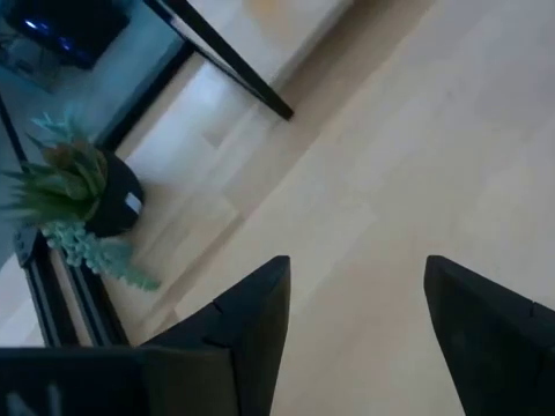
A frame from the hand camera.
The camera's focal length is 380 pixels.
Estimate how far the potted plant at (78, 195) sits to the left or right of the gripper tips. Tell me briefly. 231 millimetres left.
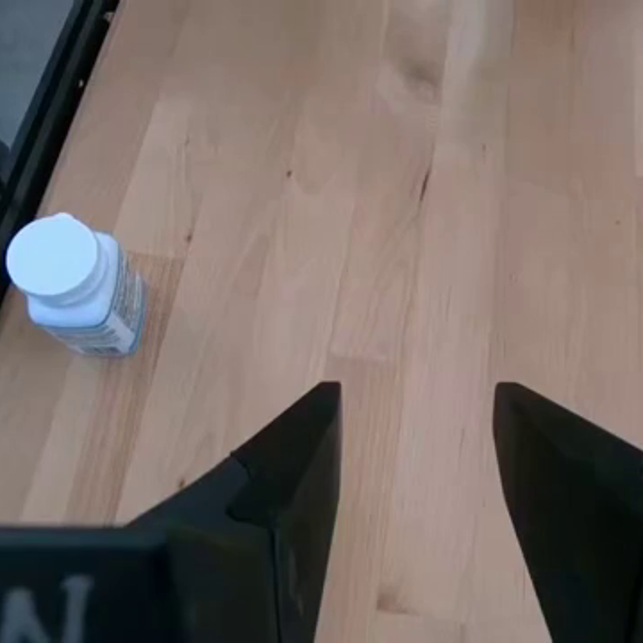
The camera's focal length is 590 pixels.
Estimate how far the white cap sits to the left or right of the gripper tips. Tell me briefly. 149 millimetres left.
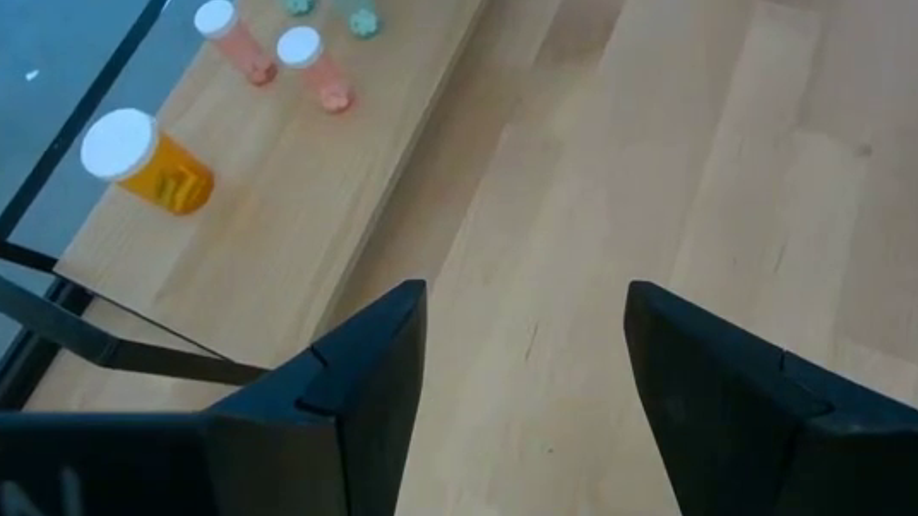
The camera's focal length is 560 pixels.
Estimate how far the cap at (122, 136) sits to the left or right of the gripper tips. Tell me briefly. 216 millimetres left.
